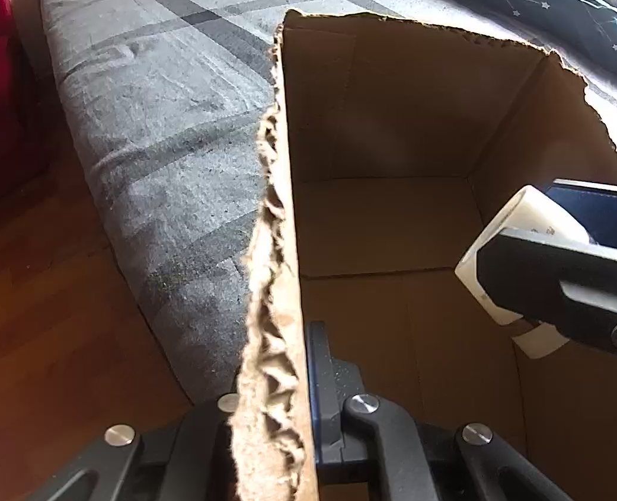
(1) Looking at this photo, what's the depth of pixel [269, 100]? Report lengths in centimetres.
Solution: 35.6 centimetres
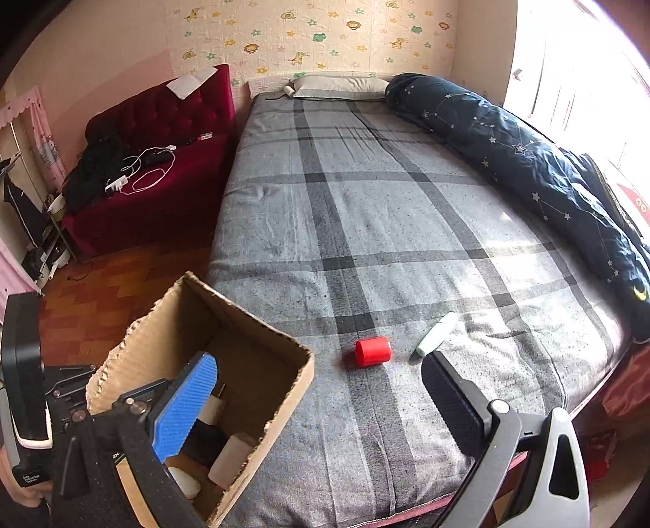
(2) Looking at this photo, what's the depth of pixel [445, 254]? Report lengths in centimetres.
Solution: 44.2 centimetres
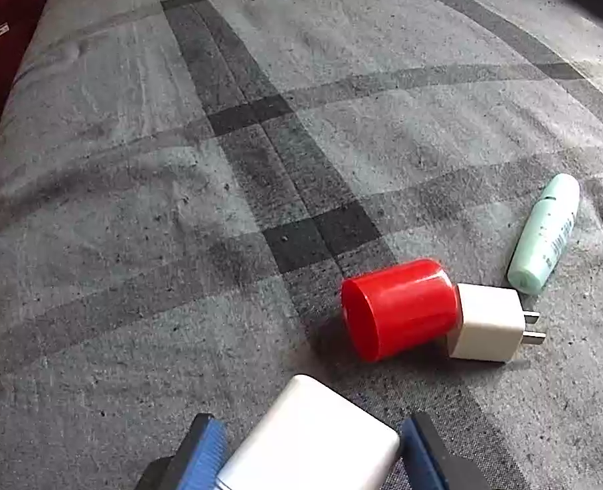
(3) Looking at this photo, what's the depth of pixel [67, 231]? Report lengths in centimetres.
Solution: 22.1 centimetres
